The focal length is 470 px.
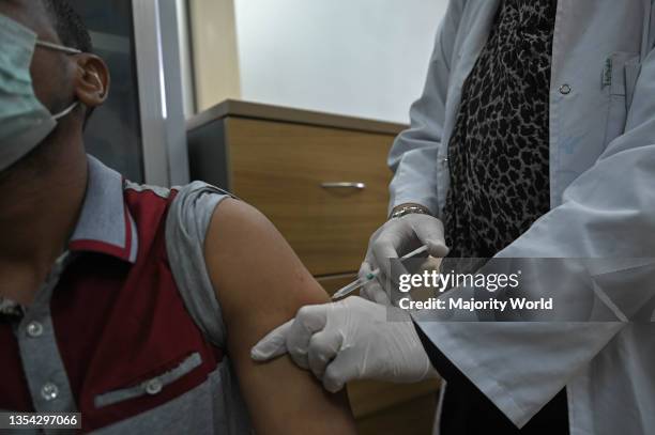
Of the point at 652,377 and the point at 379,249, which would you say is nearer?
the point at 652,377

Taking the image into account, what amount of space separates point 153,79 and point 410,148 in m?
0.75

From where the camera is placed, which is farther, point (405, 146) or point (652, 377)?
point (405, 146)

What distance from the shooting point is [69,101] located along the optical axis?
65 cm

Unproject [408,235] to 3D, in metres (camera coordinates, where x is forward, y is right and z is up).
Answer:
(0.90, 0.16, -0.04)

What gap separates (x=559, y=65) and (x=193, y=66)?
1540 millimetres

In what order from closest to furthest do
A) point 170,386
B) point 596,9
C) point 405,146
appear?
point 170,386 < point 596,9 < point 405,146

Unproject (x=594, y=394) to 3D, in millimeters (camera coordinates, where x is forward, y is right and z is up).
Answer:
(658, 376, -250)

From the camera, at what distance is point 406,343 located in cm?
76

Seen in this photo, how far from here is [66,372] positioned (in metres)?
0.58

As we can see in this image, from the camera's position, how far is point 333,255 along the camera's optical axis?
1.46 m

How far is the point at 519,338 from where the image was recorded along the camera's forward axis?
0.63 m

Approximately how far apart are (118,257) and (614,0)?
31.9 inches

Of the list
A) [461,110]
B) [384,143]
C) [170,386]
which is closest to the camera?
[170,386]

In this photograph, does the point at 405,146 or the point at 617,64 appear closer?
the point at 617,64

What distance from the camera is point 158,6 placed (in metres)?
1.33

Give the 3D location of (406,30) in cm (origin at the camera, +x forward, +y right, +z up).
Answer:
(265, 45, 106)

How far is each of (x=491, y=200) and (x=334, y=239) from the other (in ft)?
2.37

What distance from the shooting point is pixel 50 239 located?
2.23 feet

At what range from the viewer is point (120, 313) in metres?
0.60

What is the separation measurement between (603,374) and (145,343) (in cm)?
63

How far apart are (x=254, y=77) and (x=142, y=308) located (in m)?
1.59

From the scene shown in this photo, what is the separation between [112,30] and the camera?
1.32 metres
